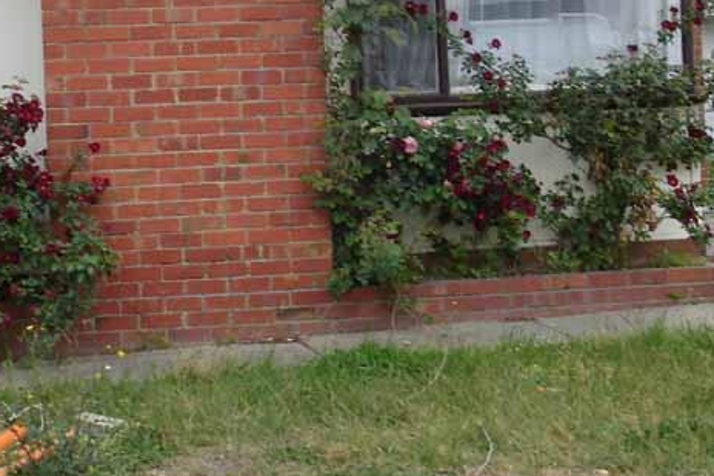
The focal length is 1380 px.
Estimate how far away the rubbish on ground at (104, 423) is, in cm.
561.3
